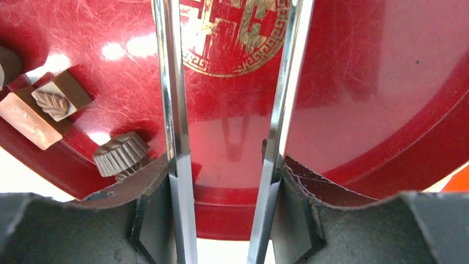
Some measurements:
Q1. After a vertical flip of this frame, where would the chocolate located at [18, 109] appear: left or right?
A1. left

Q2. Would the red plate located at [396, 118] mostly fit inside a crop of the image's right half?
A2. yes

